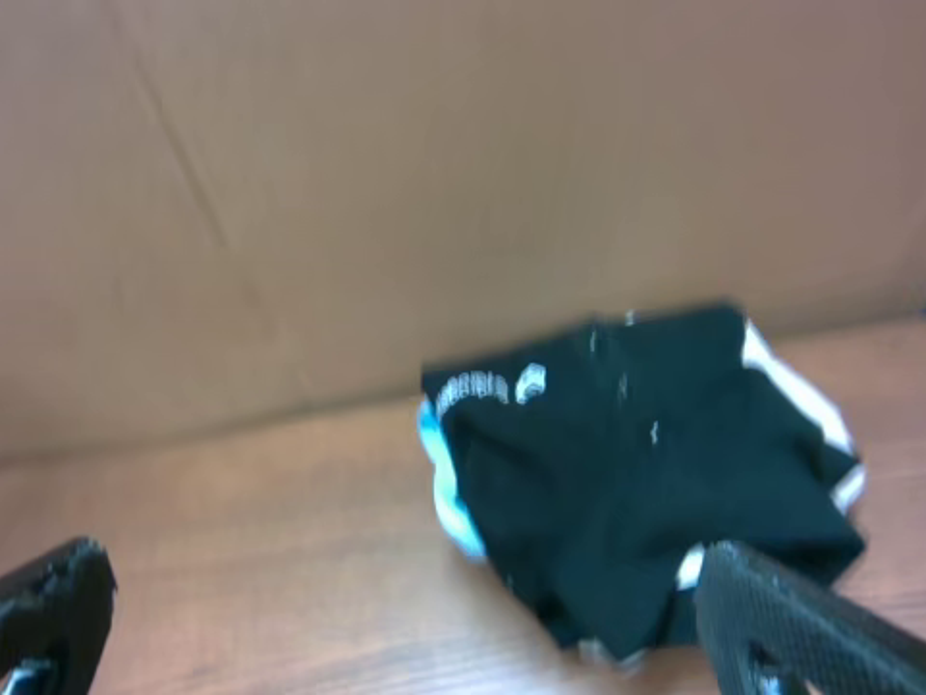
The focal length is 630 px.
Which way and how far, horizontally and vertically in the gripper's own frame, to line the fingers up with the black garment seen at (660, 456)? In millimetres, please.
It's 160 millimetres right and 155 millimetres down in the gripper's frame.
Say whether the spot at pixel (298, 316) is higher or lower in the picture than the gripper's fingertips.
In the picture, the spot at pixel (298, 316) appears higher than the gripper's fingertips.
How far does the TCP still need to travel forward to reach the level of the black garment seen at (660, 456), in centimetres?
Roughly 25.7 centimetres.
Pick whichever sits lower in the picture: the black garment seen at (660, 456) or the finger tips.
The finger tips are lower in the picture.
